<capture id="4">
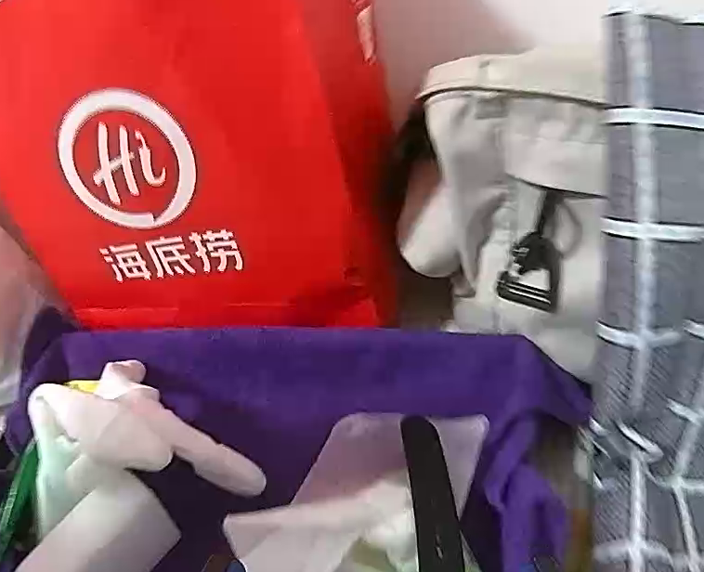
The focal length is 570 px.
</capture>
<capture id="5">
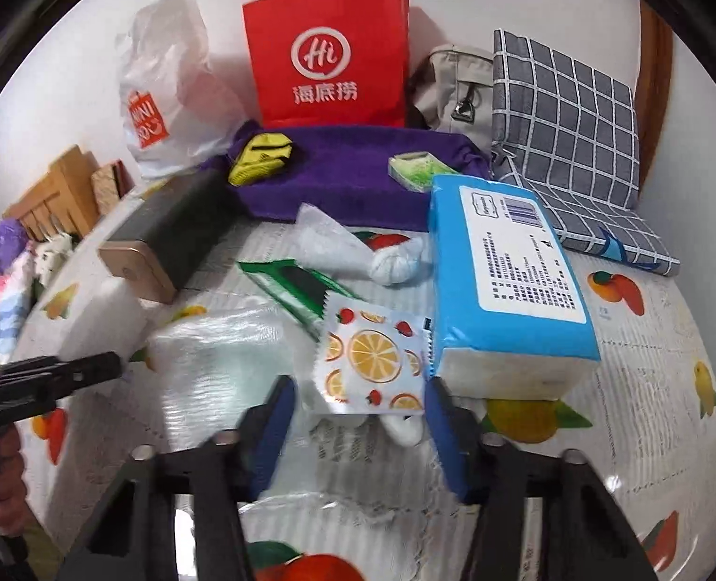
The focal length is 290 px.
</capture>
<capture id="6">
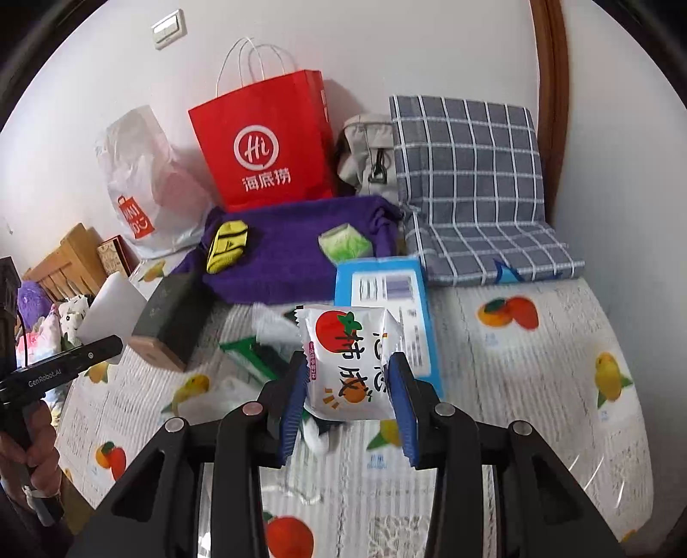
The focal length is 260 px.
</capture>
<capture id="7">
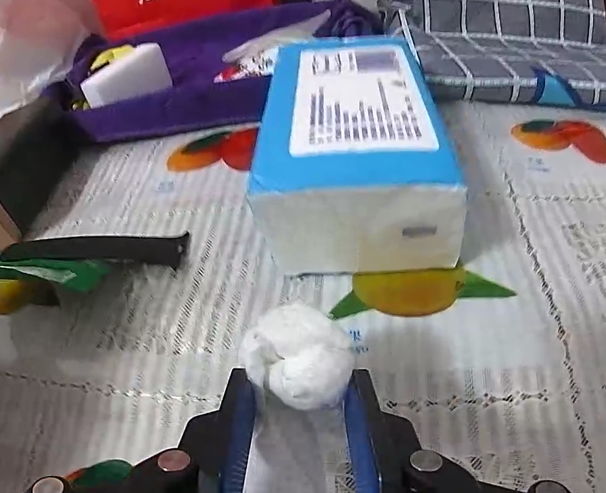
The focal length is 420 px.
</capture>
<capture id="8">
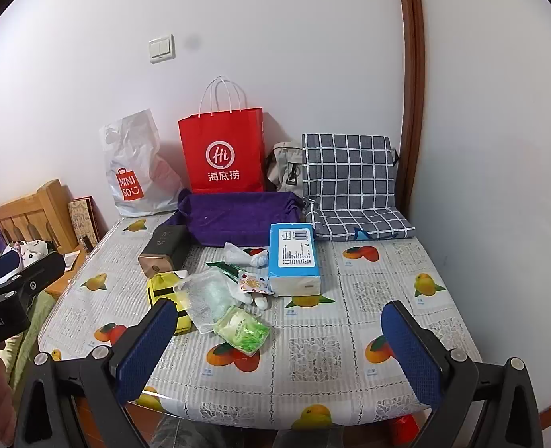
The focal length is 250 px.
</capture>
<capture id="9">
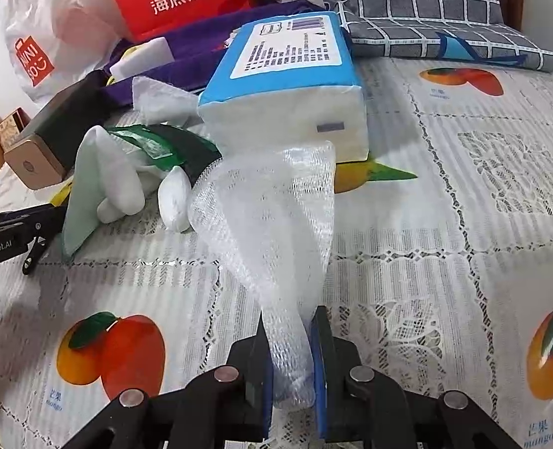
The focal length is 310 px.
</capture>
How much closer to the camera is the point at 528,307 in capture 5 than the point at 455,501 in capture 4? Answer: 10.9 centimeters
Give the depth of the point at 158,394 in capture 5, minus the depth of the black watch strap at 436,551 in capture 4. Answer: -5.6 centimeters
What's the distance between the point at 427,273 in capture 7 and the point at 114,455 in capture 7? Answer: 16.6 centimeters
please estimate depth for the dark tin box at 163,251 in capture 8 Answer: 46.3 centimeters
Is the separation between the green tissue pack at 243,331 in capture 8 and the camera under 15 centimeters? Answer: no
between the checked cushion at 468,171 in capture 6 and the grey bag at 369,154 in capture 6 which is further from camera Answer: the grey bag
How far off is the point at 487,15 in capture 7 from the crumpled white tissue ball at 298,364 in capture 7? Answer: 40.9 centimeters
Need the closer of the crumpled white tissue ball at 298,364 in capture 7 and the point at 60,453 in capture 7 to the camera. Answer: the crumpled white tissue ball at 298,364 in capture 7
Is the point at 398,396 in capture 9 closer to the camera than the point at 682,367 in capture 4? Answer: yes
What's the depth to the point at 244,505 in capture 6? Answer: 3.9 centimeters
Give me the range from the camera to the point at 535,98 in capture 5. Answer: 24.9 centimeters
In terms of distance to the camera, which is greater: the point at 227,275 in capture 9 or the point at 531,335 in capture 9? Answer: the point at 227,275 in capture 9
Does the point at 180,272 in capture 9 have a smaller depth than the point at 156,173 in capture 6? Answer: yes
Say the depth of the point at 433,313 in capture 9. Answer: 11.2 centimeters
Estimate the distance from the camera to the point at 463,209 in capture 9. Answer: 14.0 centimeters
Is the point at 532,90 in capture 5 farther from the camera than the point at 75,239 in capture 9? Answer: yes
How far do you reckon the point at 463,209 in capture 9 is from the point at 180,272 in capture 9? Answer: 15.4 centimeters
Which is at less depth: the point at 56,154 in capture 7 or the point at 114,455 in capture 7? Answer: the point at 114,455 in capture 7
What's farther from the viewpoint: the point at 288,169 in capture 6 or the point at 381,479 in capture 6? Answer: the point at 288,169 in capture 6
